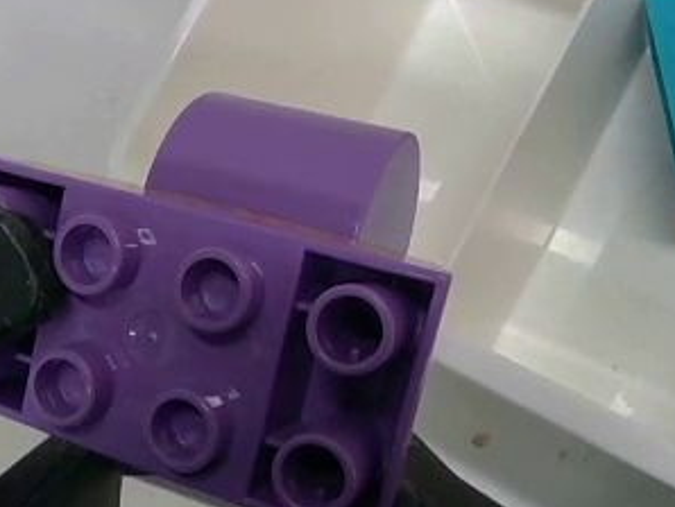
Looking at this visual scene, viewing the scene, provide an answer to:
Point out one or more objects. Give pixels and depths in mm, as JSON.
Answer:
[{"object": "studded brick", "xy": [198, 347], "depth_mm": 97}]

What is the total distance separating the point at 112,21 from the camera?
1.254 feet

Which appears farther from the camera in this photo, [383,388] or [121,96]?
[121,96]

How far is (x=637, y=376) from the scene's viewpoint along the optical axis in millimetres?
256

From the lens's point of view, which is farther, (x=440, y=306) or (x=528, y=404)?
(x=528, y=404)

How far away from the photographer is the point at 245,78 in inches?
10.35

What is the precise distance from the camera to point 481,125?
0.983 ft

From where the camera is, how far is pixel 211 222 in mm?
98

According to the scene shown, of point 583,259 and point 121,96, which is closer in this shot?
point 583,259

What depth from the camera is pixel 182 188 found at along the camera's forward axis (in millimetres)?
118

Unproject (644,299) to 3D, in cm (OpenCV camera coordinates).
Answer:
(8.7, 1.4, 26.2)

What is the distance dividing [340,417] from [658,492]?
17.9 centimetres

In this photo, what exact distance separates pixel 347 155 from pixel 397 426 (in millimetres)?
40

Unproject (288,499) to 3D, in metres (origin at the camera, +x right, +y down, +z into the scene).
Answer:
(-0.005, 0.026, 0.092)

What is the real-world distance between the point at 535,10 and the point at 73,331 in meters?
0.24

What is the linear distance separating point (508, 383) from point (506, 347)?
0.313ft

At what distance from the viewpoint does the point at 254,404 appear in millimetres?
95

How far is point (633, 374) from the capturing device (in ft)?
0.84
